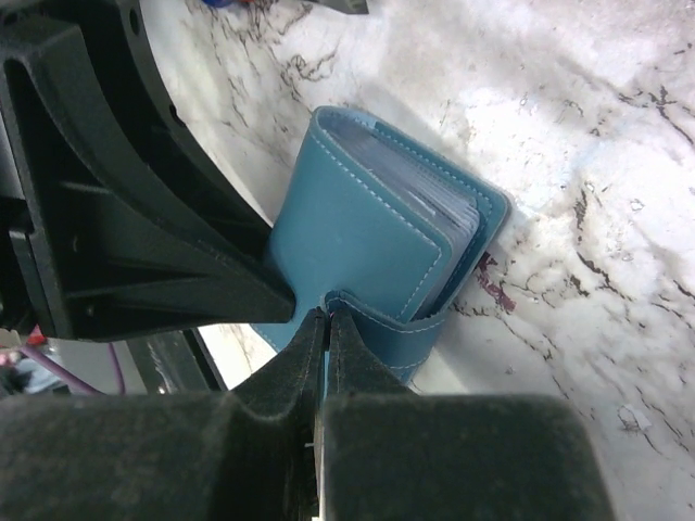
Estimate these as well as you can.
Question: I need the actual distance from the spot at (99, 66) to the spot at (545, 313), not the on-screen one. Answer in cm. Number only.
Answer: 15.9

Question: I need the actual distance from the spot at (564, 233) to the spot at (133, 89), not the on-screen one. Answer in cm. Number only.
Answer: 14.2

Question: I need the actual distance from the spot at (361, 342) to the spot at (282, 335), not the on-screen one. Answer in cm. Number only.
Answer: 8.0

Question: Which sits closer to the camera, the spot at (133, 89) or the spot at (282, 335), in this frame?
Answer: spot at (133, 89)

